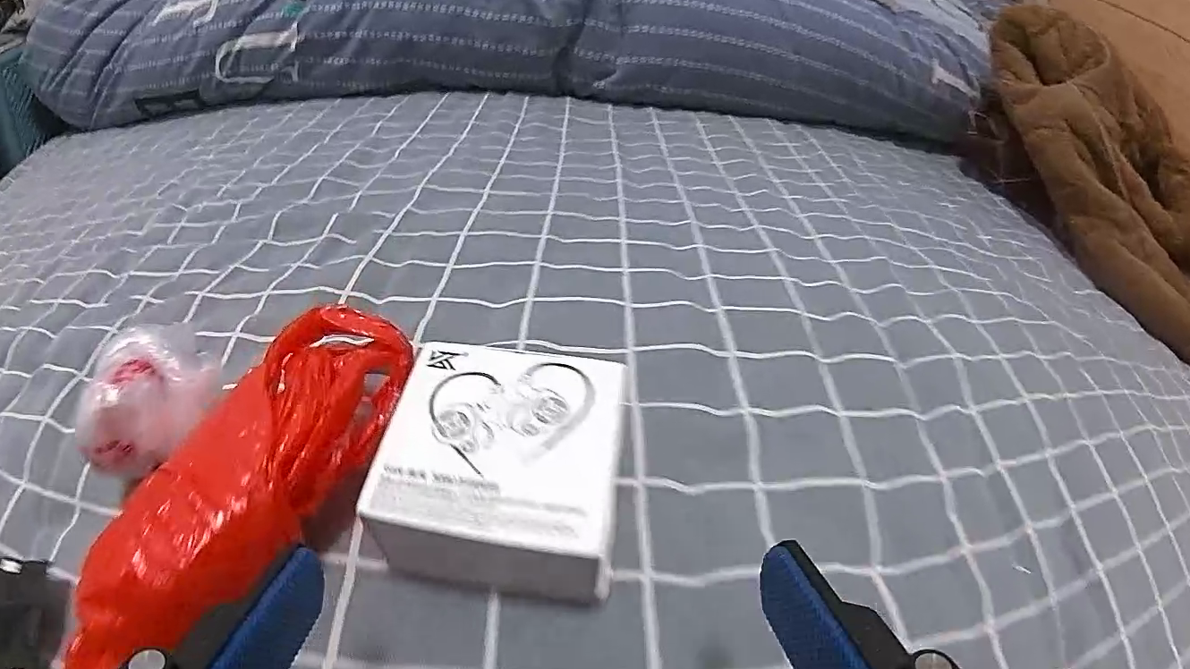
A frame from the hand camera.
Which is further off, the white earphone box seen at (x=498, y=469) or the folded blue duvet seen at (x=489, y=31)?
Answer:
folded blue duvet
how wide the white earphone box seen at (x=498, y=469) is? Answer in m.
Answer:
0.071
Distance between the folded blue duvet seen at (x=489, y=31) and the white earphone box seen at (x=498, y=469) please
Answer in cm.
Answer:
58.8
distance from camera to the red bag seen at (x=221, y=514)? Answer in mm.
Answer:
131
